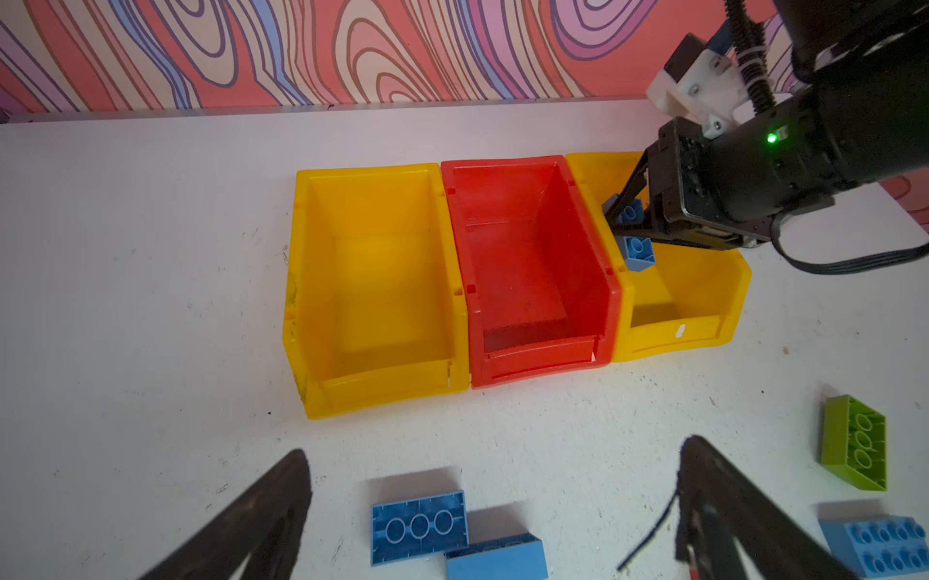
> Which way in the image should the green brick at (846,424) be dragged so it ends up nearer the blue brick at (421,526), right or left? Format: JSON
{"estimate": "left"}
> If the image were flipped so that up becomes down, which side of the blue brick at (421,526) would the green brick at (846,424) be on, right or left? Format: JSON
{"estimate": "right"}
